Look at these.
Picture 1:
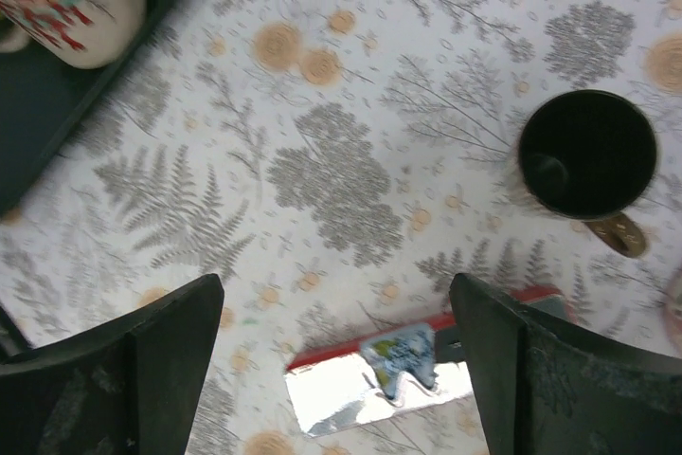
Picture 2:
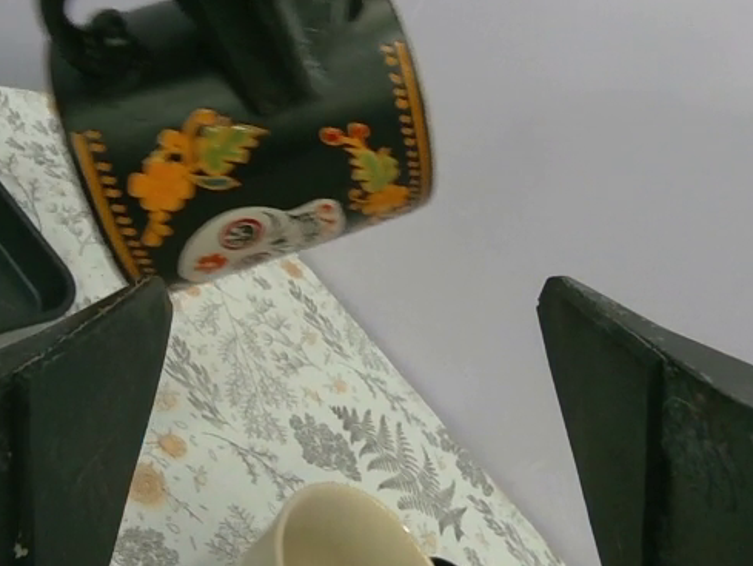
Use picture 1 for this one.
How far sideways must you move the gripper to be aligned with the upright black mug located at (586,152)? For the upright black mug located at (586,152): 0.15 meters right.
